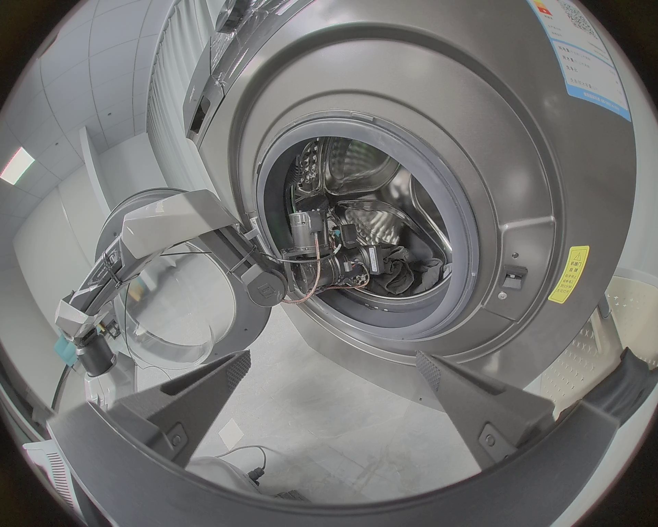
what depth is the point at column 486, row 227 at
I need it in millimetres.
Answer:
106 mm
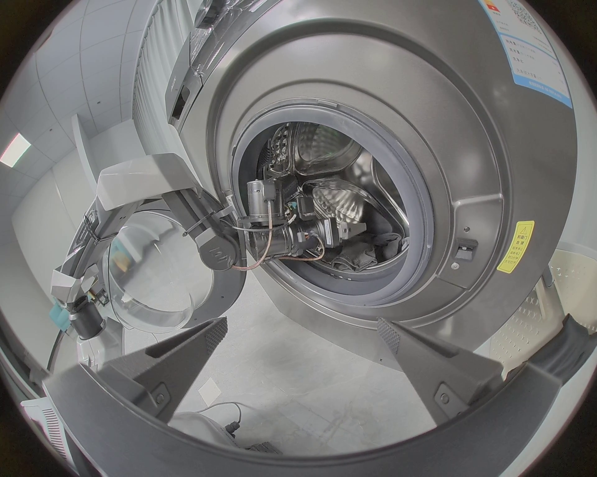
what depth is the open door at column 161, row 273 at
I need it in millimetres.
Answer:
322 mm
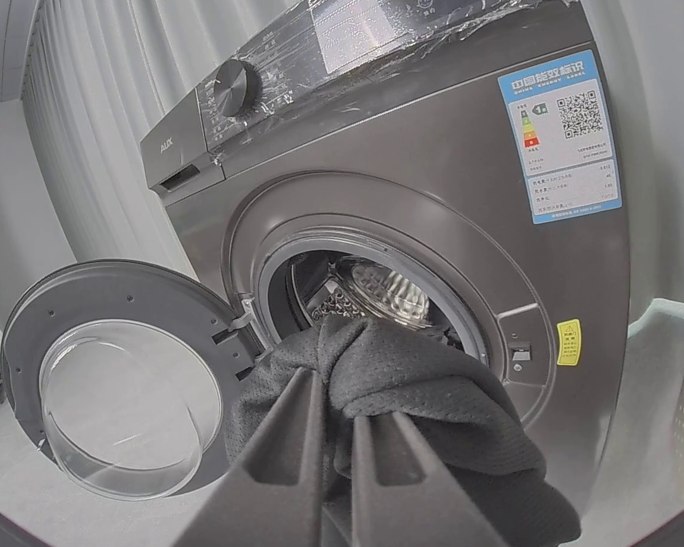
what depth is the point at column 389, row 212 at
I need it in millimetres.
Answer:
274 mm
